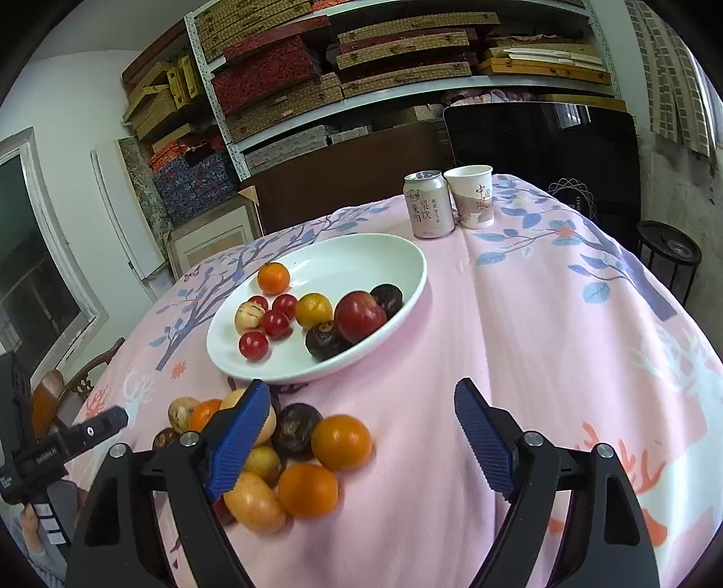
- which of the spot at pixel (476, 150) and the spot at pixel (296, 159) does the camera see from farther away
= spot at pixel (296, 159)
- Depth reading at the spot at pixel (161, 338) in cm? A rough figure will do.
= 40
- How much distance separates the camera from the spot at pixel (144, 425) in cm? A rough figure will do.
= 24
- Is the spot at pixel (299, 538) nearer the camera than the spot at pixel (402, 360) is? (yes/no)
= Yes.
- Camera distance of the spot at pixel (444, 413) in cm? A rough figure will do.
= 17
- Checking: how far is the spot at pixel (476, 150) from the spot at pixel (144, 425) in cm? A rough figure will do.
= 118
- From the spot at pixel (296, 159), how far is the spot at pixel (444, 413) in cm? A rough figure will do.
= 118
